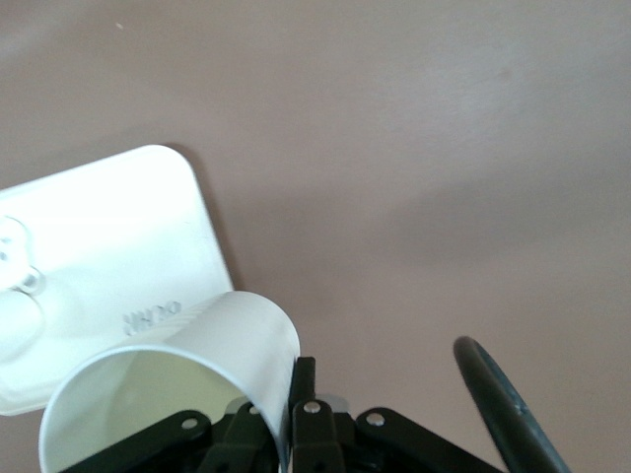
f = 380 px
Query: distance camera the tray at <118, 227>
Result: 36.4 cm
Query: Need depth of the surface at <491, 251> from the camera.
Result: 35.0 cm
Query: More than 20 cm between the camera and the surface at <523, 212>? True or false?
Result: True
Query: Say the depth of the surface at <331, 282>.
Result: 36.5 cm
Query: please estimate depth for the surface at <256, 246>
Result: 36.3 cm
